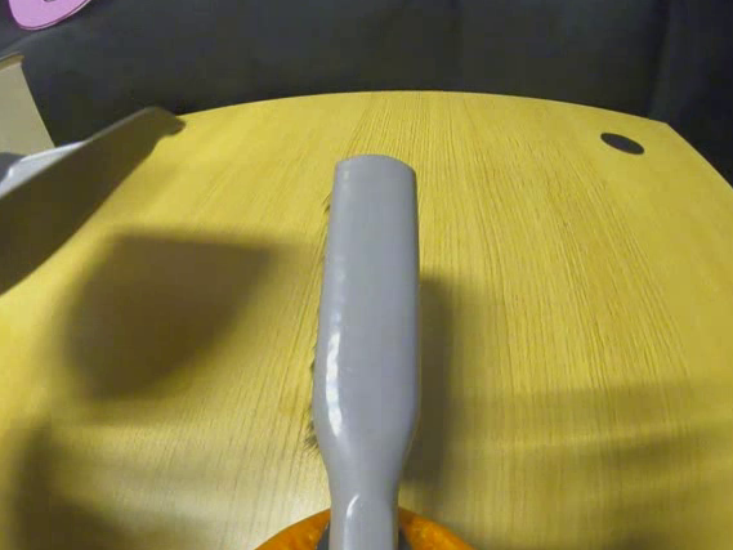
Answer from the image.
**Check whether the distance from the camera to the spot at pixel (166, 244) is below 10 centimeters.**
Nope.

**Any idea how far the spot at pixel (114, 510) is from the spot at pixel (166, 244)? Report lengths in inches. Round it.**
About 9 inches.

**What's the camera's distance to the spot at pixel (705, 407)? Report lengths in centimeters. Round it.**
About 17 centimeters.

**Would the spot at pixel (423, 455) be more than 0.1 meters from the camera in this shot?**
Yep.

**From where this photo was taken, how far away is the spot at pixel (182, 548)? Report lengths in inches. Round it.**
About 5 inches.

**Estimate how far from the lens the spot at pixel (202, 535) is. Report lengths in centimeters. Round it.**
About 14 centimeters.

